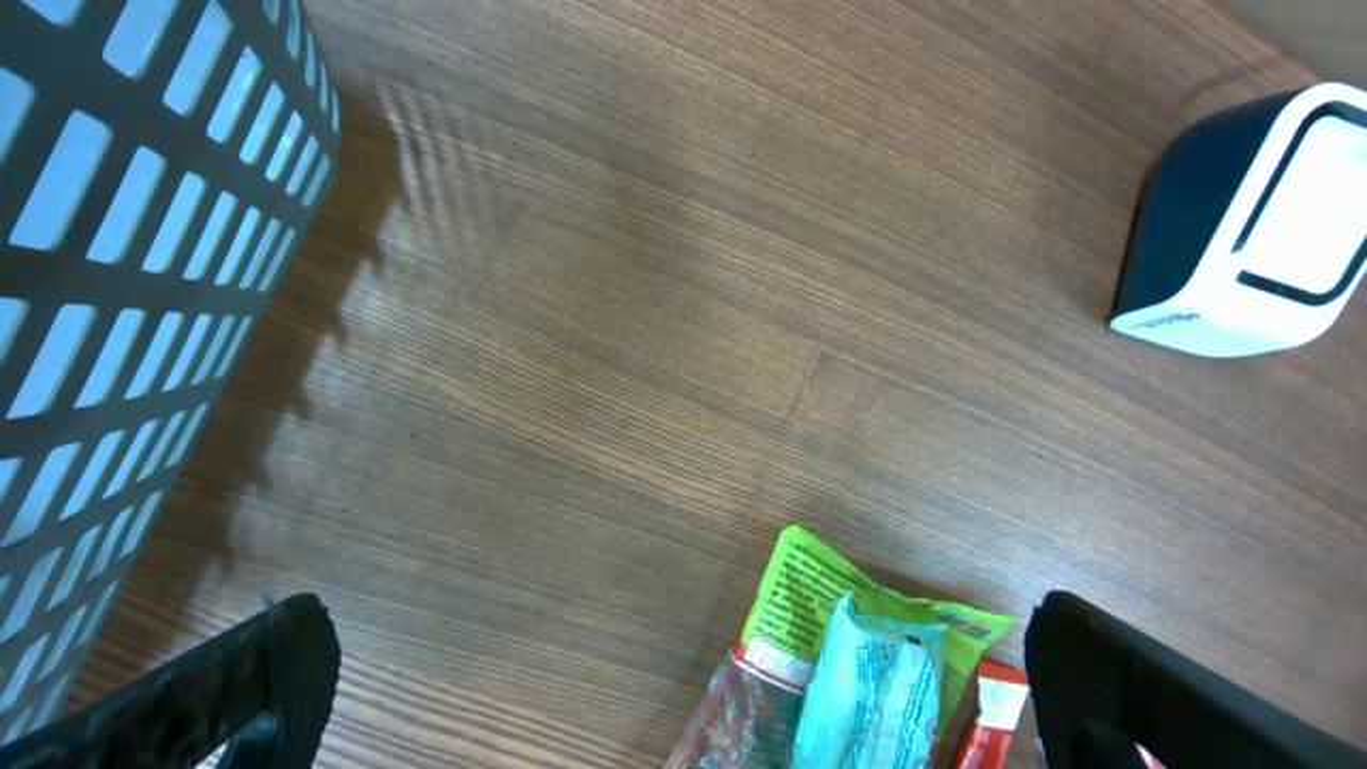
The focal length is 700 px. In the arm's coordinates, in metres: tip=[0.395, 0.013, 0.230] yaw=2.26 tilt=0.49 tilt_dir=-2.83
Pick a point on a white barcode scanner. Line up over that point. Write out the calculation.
White barcode scanner: pixel (1246, 257)
Going straight down, the gripper lands at: (585, 452)
Offset right in the picture ~ 0.303 m
Offset up in the picture ~ 0.095 m
Picture right, in the arm's axes = (cos(yaw), sin(yaw)) = (cos(2.26), sin(2.26)) = (-0.636, 0.772)
Picture up, in the arm's axes = (-sin(yaw), cos(yaw)) = (-0.772, -0.636)
Move = offset right * picture right + offset up * picture up = 0.303 * (-0.636, 0.772) + 0.095 * (-0.772, -0.636) = (-0.266, 0.173) m
New position = tip + move = (0.395, 0.013) + (-0.266, 0.173) = (0.129, 0.186) m
Distance to move = sqrt((-0.266)**2 + 0.173**2) = 0.317 m
Lined up to begin with (within 0.02 m)? 0.317 >= 0.02, so no
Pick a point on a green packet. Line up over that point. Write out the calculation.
Green packet: pixel (808, 575)
Going straight down, the gripper lands at: (585, 452)
Offset right in the picture ~ 0.107 m
Offset up in the picture ~ -0.059 m
Picture right, in the arm's axes = (cos(yaw), sin(yaw)) = (cos(2.26), sin(2.26)) = (-0.636, 0.772)
Picture up, in the arm's axes = (-sin(yaw), cos(yaw)) = (-0.772, -0.636)
Move = offset right * picture right + offset up * picture up = 0.107 * (-0.636, 0.772) + (-0.059) * (-0.772, -0.636) = (-0.023, 0.120) m
New position = tip + move = (0.395, 0.013) + (-0.023, 0.120) = (0.372, 0.133) m
Distance to move = sqrt((-0.023)**2 + 0.120**2) = 0.122 m
Lined up to begin with (within 0.02 m)? 0.122 >= 0.02, so no
